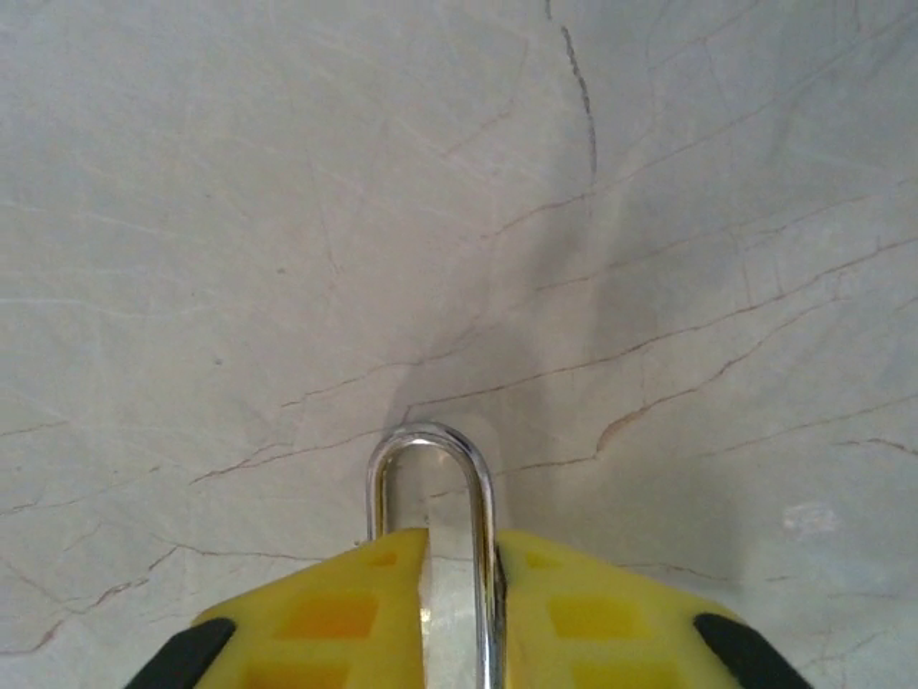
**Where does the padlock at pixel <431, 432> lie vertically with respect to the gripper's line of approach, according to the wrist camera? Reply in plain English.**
In the gripper's frame, the padlock at pixel <431, 432> sits relative to its pointing line, up or down, at 13 millimetres up.

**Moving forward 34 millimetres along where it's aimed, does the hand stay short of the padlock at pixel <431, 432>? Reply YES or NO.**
NO.

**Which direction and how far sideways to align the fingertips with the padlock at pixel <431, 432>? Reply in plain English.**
The sideways correction needed to align the end effector with the padlock at pixel <431, 432> is 5 millimetres left.

